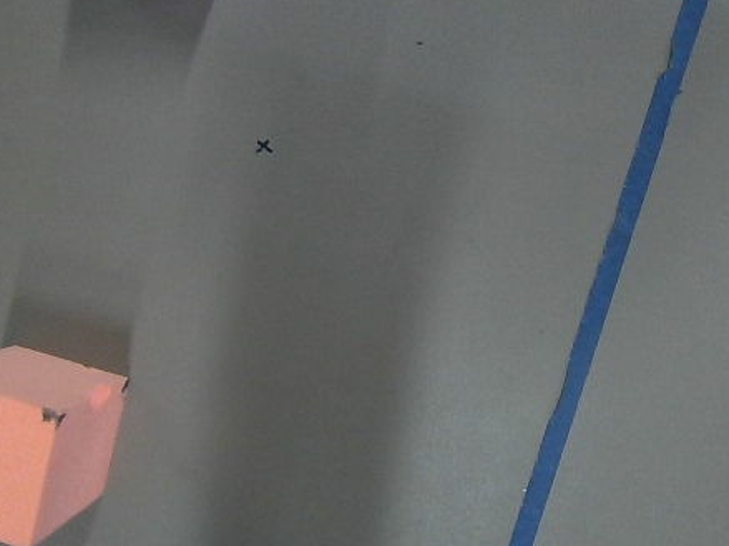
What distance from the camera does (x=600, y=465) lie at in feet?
1.147

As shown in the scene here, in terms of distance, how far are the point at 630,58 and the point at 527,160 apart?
62 mm

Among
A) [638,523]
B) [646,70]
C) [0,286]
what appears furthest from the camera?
[0,286]

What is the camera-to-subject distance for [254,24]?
1.142ft

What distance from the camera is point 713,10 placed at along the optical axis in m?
0.320

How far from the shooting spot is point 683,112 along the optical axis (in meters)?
0.326

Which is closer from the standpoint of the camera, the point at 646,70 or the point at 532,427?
the point at 646,70

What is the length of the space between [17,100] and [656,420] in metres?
0.333

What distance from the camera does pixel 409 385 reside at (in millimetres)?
358

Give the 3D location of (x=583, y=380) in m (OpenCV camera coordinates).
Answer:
(0.100, 0.049, 0.346)

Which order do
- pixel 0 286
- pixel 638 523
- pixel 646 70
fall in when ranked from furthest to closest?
pixel 0 286
pixel 638 523
pixel 646 70

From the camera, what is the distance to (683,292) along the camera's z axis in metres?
0.336

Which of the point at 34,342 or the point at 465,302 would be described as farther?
the point at 34,342

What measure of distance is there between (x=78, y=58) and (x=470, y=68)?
7.21 inches

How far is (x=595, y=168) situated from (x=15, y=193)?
272 mm

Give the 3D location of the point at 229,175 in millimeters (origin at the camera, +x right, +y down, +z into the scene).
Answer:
(-62, -46, 358)

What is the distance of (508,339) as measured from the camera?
1.144ft

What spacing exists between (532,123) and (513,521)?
7.22 inches

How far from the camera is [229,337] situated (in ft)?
1.203

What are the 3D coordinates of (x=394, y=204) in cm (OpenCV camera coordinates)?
(1.4, -3.1, 34.9)

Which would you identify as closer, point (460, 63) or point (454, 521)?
point (460, 63)

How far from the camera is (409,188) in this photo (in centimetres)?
34.7

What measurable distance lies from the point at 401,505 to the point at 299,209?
0.480 ft
